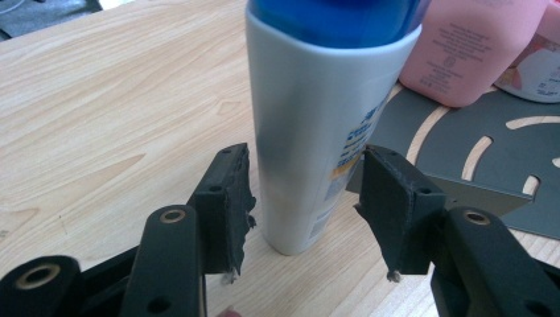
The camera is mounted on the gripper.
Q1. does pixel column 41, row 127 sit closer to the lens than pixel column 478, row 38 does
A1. no

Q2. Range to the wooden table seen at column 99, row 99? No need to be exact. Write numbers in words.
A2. twenty-three centimetres

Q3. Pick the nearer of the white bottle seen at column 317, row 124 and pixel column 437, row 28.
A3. the white bottle seen at column 317, row 124

